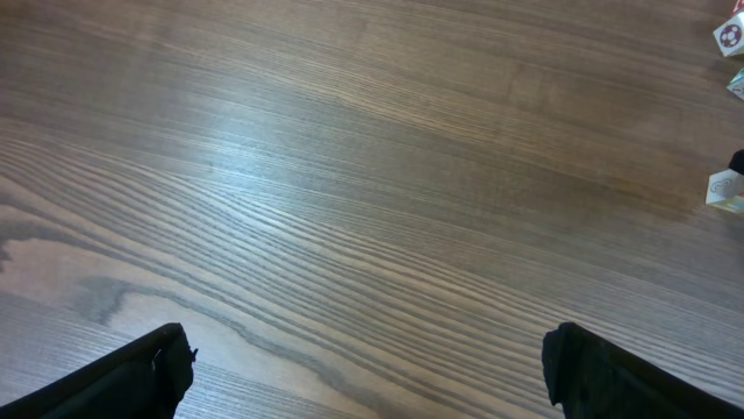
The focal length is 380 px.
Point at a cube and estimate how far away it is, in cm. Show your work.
Location: (724, 198)
Endpoints: (724, 171), (724, 210)
Size in pixels = 210 - 171 = 39 px
True size ≈ 3.6 cm
Distance from the camera = focal length * true size / size in pixels = 380 * 3.6 / 39 = 35.1 cm
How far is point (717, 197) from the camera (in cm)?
34.9
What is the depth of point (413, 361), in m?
0.329
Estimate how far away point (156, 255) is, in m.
0.349
